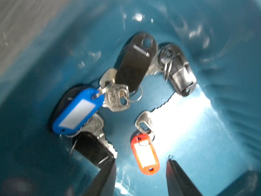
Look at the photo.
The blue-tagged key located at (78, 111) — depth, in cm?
Around 9.4 cm

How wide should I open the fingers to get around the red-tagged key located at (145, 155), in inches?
Around 0.9 in

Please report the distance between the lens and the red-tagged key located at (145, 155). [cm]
Around 12.0 cm

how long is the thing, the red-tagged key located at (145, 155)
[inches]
Around 1.8 in

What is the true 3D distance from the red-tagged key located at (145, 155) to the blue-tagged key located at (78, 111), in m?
Around 0.075 m

